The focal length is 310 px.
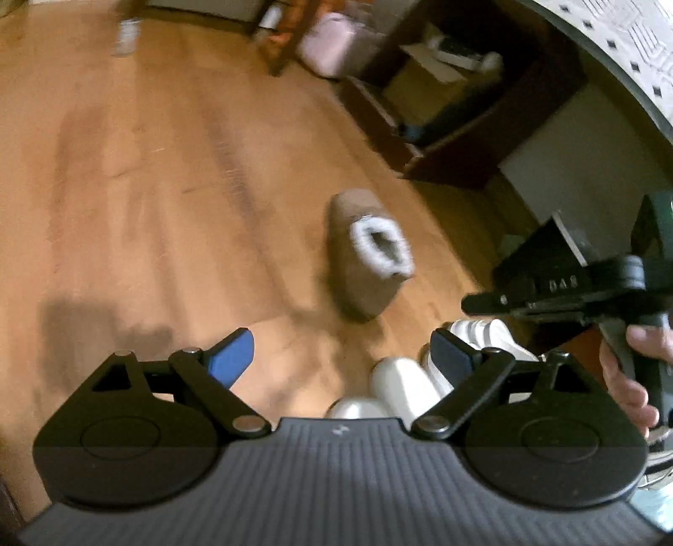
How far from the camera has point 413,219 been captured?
0.673 meters

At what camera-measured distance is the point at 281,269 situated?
406 mm

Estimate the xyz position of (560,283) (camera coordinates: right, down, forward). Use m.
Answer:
(0.175, 0.014, 0.204)

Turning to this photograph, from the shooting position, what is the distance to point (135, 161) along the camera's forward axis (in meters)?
0.354

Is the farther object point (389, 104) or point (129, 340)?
point (389, 104)

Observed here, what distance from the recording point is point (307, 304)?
0.400 metres

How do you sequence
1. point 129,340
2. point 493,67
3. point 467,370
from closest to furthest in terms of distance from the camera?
1. point 467,370
2. point 129,340
3. point 493,67

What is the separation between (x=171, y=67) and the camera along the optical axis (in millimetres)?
507

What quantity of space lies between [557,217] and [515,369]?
2.226 feet

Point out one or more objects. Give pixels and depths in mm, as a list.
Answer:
- wood floor [168, 189]: 366 mm
- tan fleece-lined boot [369, 256]: 390 mm

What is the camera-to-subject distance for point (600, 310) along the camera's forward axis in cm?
19.7

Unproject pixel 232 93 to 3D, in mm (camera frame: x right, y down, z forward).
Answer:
(-229, -366, 569)

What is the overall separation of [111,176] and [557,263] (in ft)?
2.758

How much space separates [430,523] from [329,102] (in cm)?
90.9

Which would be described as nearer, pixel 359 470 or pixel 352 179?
pixel 359 470

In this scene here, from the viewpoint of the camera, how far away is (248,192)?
44.6 centimetres

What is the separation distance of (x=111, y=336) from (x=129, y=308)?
3.8 cm

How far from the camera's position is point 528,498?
1.37 inches
